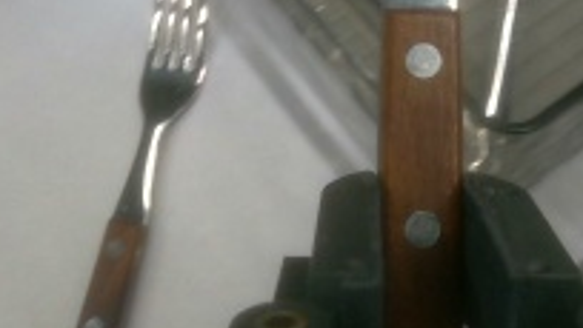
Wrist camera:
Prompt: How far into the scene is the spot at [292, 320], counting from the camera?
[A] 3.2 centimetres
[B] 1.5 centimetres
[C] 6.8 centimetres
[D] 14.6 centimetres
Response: C

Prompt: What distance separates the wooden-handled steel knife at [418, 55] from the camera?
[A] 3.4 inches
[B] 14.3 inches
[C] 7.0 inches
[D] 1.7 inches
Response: A

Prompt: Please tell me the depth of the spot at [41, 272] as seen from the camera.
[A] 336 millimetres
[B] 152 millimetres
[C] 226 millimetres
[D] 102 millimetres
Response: C

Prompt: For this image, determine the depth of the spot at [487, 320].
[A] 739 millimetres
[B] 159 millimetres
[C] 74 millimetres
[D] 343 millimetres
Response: C

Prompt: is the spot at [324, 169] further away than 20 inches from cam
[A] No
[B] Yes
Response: A

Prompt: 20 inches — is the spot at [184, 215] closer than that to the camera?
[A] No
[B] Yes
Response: B

